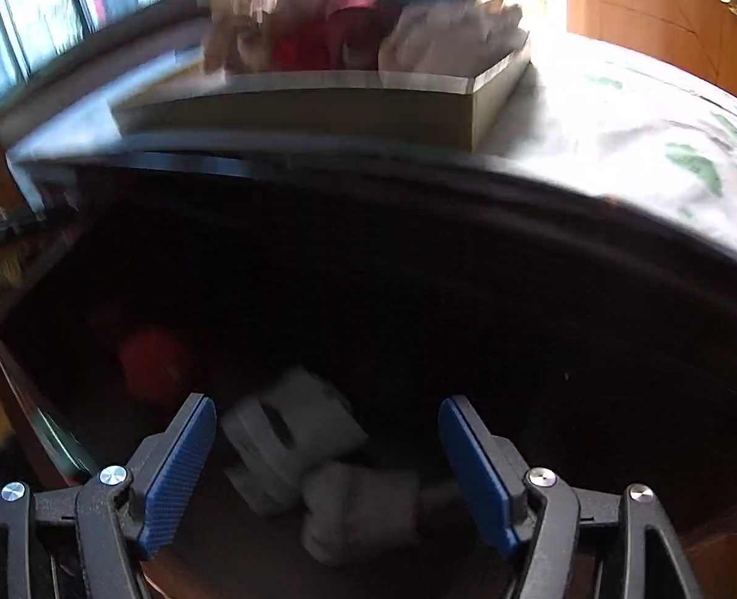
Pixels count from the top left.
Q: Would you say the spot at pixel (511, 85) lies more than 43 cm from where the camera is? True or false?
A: False.
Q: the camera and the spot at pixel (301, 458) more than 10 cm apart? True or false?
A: True.
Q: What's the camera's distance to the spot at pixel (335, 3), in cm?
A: 18.2 cm.
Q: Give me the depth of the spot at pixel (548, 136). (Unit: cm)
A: 17.0 cm.
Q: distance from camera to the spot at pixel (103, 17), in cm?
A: 89.7 cm.
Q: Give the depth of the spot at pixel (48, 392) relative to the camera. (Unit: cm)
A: 24.3 cm.
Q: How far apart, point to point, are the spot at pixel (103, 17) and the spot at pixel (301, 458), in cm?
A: 171.2 cm.
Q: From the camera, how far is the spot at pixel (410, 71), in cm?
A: 17.7 cm.
